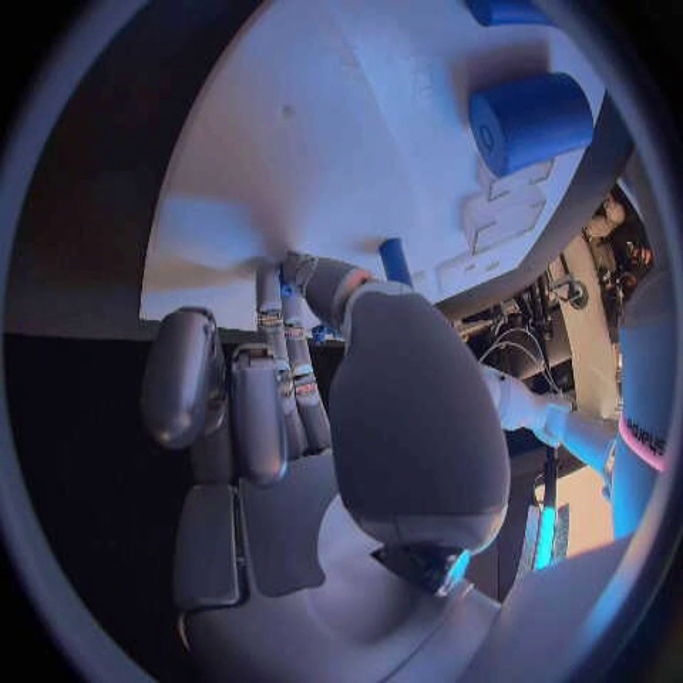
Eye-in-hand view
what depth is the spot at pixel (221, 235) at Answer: Its depth is about 9.5 cm.
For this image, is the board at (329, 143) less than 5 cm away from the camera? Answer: no
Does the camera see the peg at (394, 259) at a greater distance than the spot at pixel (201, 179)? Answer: yes
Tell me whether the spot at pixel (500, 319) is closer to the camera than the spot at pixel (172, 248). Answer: no
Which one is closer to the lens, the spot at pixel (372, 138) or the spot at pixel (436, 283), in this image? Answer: Going with the spot at pixel (372, 138).
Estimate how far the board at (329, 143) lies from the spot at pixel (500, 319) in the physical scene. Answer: About 147.3 cm apart.
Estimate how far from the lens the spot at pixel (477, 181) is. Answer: Roughly 9.3 cm.
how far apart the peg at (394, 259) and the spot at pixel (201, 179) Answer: Best guess: 11.9 cm.
